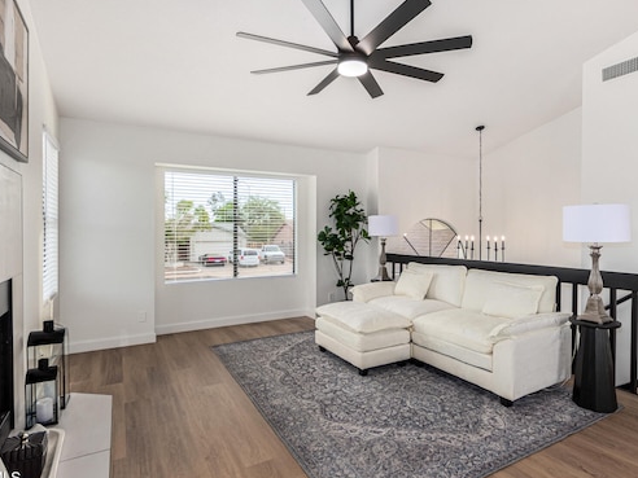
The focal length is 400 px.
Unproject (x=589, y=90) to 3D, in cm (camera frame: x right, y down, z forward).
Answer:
(296, -163, 413)

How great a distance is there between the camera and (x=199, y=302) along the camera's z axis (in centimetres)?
539

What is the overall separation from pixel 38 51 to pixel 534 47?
419 cm

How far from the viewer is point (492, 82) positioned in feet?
13.9

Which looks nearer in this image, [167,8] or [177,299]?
[167,8]

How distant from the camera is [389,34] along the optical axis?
7.47 ft

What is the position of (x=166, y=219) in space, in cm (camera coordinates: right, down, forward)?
(-192, -26, 519)

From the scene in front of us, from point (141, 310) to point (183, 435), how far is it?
2.39 meters

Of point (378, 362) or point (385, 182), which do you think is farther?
point (385, 182)

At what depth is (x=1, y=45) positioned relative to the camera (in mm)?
1856

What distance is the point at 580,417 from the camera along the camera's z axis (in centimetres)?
272

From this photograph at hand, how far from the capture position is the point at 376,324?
3.62 metres

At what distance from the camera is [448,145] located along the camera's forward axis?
5989mm

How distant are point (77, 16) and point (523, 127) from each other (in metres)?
5.54

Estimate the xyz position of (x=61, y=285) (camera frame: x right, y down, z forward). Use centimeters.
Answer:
(-269, 48, 440)

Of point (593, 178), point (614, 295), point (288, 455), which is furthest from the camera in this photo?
point (593, 178)

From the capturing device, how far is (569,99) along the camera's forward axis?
193 inches

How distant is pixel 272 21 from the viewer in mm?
3009

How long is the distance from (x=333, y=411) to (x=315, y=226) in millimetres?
3224

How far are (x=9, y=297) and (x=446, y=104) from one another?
14.6 feet

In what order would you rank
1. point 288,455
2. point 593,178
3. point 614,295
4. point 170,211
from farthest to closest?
1. point 170,211
2. point 593,178
3. point 614,295
4. point 288,455

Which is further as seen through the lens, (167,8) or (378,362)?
(378,362)

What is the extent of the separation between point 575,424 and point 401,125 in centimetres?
377
